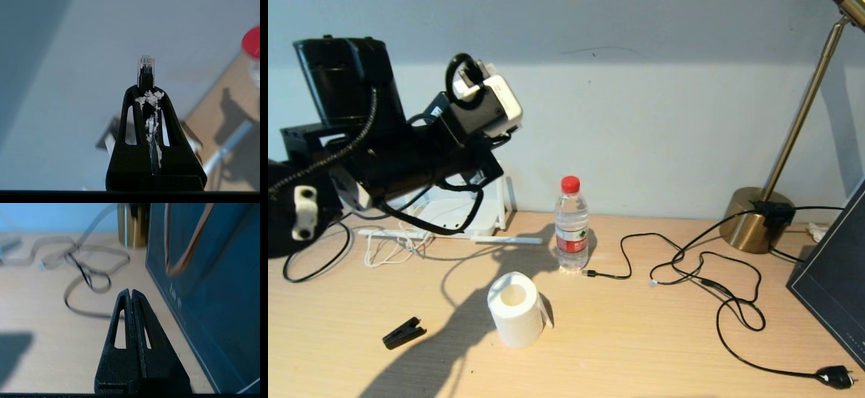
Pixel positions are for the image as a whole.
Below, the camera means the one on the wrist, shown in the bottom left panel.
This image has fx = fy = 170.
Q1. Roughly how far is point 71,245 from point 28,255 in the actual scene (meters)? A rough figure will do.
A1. 0.13

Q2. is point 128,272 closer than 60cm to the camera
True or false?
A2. true

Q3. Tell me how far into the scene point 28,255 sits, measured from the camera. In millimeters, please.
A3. 484

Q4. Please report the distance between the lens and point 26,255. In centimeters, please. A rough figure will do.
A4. 48

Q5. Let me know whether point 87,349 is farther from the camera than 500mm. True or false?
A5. false

